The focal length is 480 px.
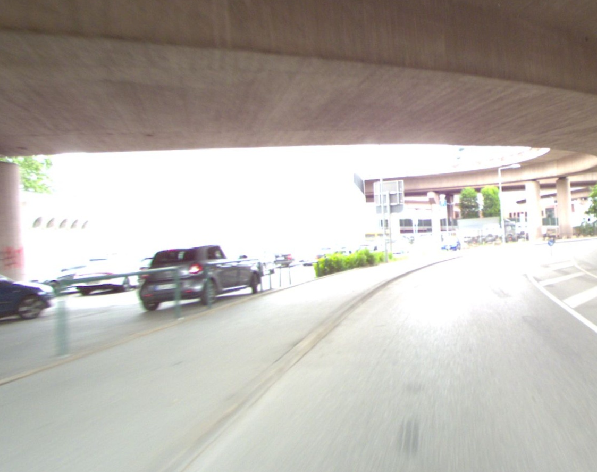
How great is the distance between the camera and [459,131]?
17886 mm

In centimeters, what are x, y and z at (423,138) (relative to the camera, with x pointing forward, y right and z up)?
(1874, 504, 392)

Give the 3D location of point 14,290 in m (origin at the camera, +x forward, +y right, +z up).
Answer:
(14.88, -6.58, -1.37)

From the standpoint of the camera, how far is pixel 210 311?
40.7ft

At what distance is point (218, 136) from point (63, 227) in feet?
114

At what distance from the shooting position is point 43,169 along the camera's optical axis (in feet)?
196

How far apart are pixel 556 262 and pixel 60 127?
68.0ft

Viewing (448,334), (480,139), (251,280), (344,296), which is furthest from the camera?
(480,139)

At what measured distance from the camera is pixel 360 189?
7375 centimetres

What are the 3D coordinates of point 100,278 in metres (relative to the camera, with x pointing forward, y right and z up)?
(24.40, -7.79, -1.84)

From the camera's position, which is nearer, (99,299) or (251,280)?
(251,280)

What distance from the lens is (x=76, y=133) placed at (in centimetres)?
1556

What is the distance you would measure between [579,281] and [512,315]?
686 cm

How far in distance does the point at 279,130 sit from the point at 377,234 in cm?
5297

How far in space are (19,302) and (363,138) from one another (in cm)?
1089

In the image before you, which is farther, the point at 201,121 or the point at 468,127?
the point at 468,127

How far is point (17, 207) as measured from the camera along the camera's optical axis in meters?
17.3

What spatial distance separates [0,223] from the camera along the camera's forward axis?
1672 cm

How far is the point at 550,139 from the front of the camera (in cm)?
2131

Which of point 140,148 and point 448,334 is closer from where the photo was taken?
point 448,334

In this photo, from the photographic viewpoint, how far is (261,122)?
15233mm

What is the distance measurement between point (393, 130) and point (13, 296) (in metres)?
11.5

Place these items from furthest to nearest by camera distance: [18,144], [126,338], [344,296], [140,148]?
[140,148]
[18,144]
[344,296]
[126,338]
